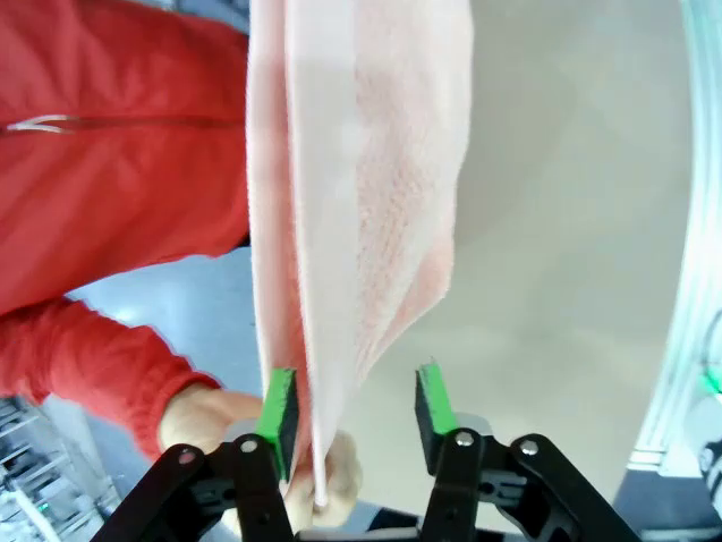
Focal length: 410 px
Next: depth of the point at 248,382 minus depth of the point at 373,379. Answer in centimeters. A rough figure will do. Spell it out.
one hundred twenty-nine centimetres
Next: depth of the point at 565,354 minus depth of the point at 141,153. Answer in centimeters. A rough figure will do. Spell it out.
nine centimetres
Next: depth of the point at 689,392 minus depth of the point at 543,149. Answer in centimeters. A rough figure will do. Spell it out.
nine centimetres
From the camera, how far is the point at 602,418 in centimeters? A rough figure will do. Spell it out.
forty-nine centimetres
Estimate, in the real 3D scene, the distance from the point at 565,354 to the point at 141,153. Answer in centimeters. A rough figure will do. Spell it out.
fifty-eight centimetres
